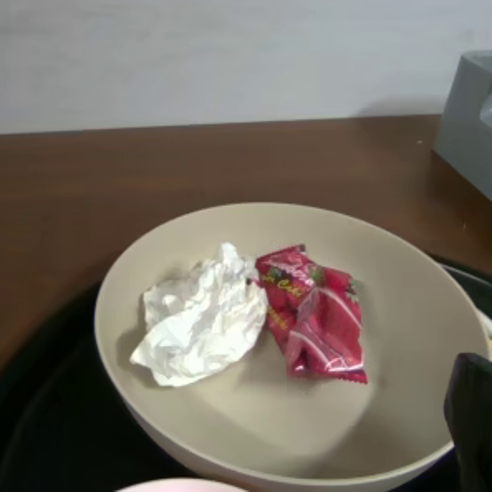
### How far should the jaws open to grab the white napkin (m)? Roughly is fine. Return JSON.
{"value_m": 0.05}

